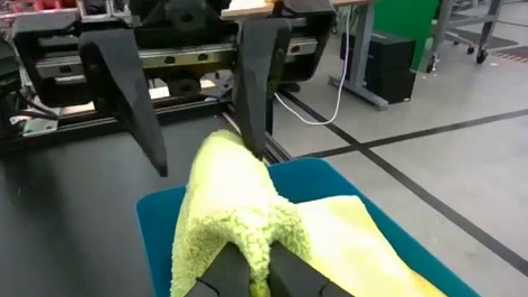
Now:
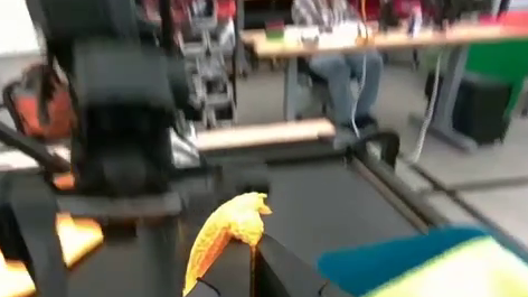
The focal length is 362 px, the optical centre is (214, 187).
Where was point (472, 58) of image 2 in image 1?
[378, 18]
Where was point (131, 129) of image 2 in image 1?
moved
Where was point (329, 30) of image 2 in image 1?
out of view
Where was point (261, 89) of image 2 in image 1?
hidden
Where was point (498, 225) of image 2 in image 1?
[403, 174]
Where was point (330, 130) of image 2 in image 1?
[206, 86]
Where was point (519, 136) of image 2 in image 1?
[425, 90]
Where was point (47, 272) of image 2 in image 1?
moved
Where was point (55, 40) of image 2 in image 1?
moved
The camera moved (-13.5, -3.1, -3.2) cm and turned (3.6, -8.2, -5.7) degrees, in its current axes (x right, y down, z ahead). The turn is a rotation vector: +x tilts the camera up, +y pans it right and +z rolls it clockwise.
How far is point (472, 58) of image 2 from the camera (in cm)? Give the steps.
Match in image 1: (378, 18)
Lens distortion: small
Without the rotation = (378, 18) rotated by (-3.6, 8.2, 5.7) degrees = (456, 53)
Parallax in x = 456 - 472 = -16 px
Pixels from centre = 456 - 214 = 242 px
Depth = (focal length * move right - pixels from centre * move ahead) / parallax = (362 * (-13.5) - 242 * (-3.2)) / (-16) = (-4887 - (-774.4)) / (-16) = -4112.6 / (-16) = 257.0 cm
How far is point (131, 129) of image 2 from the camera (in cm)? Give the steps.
Match in image 1: it moved, so can't triangulate
Estimated depth ~ 19.9 cm
